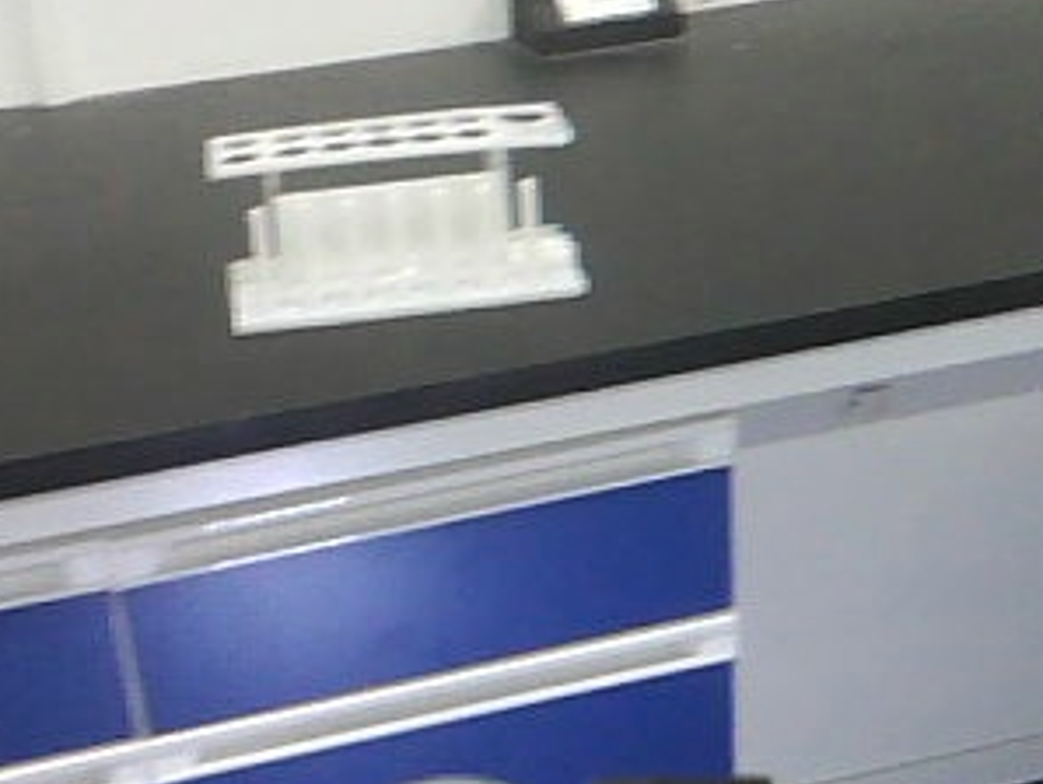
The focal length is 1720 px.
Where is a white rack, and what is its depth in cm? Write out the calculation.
Pixel: (435, 243)
Endpoints: (384, 115), (406, 314)
Size in the image = sqrt((406 - 384)^2 + (314 - 115)^2) = 200 px
Actual size ≈ 12.5 cm
Depth = focal length * actual size / size in the image = 1720 * 12.5 / 200 = 107.5 cm
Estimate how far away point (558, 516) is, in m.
1.047
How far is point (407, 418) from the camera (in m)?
0.966
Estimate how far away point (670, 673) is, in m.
1.117
